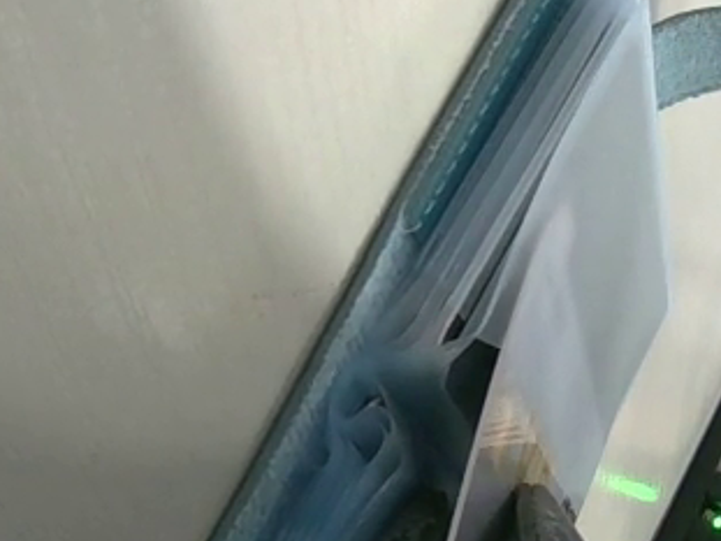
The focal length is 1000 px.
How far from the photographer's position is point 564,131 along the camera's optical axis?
124 millimetres

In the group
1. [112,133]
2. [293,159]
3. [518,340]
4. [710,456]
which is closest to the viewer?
[112,133]

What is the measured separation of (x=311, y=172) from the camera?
10.4cm

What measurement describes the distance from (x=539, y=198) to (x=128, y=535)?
0.062m

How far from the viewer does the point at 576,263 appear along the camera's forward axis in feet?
0.475

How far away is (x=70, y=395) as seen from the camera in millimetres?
84

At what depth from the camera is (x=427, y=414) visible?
4.59 inches

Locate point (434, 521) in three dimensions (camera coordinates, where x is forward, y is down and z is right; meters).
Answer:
(0.121, 0.031, 0.009)

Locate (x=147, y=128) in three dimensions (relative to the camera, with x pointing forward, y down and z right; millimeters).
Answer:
(83, -11, -16)

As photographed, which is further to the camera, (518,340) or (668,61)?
(668,61)

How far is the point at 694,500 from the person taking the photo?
1.279 feet

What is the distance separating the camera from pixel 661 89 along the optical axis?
176mm

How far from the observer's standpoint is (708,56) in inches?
6.81

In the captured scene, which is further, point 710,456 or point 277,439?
point 710,456

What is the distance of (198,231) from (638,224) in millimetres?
97

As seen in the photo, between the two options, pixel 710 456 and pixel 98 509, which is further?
pixel 710 456

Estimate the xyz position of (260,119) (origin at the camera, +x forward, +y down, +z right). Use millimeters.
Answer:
(94, -13, -9)

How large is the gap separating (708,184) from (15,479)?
225 millimetres

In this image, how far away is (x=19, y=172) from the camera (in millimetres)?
74

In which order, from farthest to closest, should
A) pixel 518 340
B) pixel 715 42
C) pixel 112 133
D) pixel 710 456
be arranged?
1. pixel 710 456
2. pixel 715 42
3. pixel 518 340
4. pixel 112 133

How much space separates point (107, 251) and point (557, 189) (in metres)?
0.064

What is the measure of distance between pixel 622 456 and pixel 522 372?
0.527 ft
